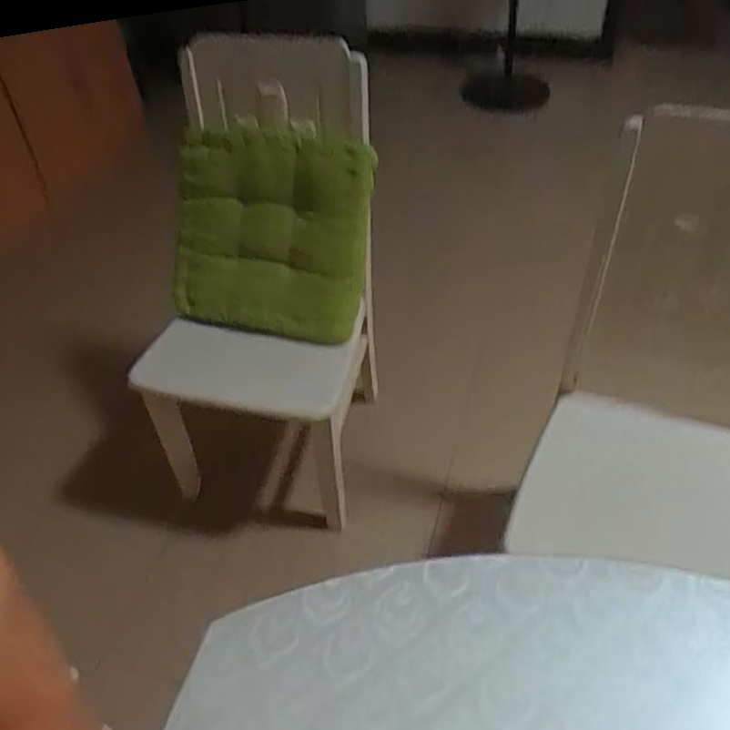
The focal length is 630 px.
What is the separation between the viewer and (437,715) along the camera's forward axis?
52.4 cm

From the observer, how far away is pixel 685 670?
1.734ft

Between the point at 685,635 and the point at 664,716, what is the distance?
70mm

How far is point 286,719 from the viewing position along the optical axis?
1.720 ft

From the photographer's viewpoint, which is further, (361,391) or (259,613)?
(361,391)

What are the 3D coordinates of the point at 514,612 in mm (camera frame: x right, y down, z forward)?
(135, 223, 569)

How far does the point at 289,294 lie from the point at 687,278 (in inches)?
29.27

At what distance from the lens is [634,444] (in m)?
1.12

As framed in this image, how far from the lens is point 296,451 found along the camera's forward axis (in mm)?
1359

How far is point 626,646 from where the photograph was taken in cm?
54.3

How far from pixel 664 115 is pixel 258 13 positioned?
0.53 m

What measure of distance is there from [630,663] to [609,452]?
2.122 ft

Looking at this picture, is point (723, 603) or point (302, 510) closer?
point (723, 603)

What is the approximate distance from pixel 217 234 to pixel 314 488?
590mm

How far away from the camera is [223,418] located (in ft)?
4.46

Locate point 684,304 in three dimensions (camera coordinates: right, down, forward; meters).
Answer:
(0.548, -0.104, 1.085)

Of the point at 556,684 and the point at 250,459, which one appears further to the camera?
the point at 250,459

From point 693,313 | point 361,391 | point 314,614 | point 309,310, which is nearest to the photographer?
point 314,614

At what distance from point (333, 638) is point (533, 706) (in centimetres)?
17.8

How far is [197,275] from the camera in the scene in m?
1.34

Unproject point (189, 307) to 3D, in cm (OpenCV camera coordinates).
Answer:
(-38.4, -12.7, 138.4)

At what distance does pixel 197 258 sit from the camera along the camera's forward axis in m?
1.32

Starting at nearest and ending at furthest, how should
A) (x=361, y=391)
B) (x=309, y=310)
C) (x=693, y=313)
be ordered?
(x=693, y=313)
(x=309, y=310)
(x=361, y=391)
